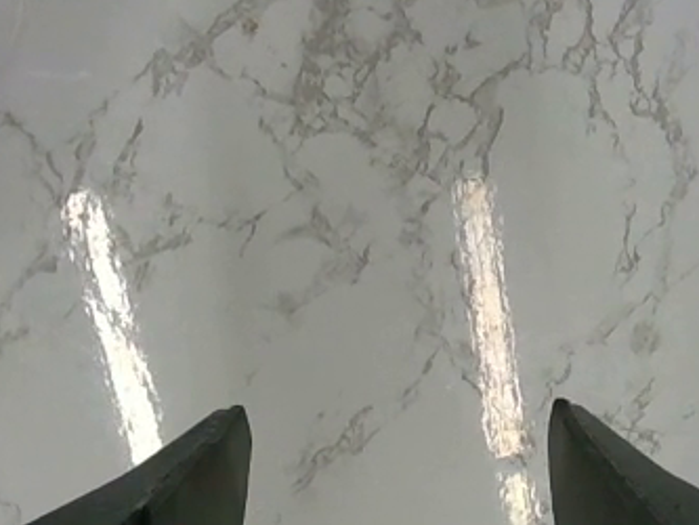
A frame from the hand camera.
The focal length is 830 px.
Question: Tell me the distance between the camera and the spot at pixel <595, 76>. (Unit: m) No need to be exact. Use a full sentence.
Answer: In camera coordinates, the spot at pixel <595, 76> has a depth of 0.29 metres.

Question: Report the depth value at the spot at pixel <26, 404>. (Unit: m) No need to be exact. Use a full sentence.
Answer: The distance from the camera to the spot at pixel <26, 404> is 0.28 metres.

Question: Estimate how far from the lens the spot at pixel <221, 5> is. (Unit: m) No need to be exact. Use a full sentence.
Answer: From the viewpoint of this photo, the spot at pixel <221, 5> is 0.27 metres away.

